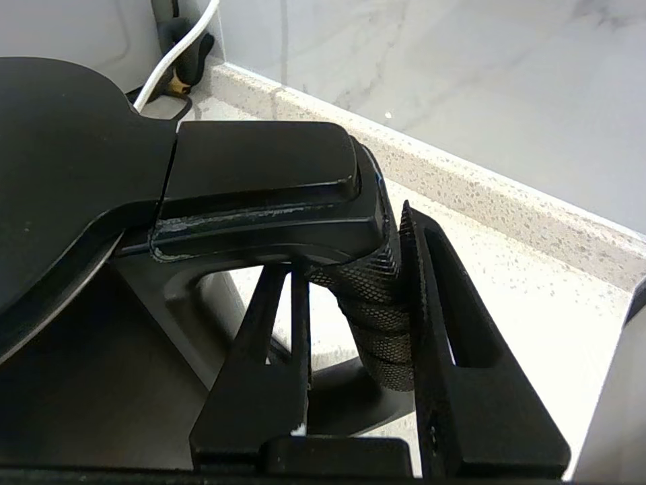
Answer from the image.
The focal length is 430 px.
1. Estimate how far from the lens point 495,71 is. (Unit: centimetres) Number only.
33.2
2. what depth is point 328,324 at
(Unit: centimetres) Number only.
32.9
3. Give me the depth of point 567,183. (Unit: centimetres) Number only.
35.0
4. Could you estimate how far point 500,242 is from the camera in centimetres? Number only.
39.1
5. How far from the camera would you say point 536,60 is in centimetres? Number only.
31.0
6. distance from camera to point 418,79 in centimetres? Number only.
37.6
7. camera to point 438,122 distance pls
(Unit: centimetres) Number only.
39.1
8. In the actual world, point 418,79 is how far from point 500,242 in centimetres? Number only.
16.2
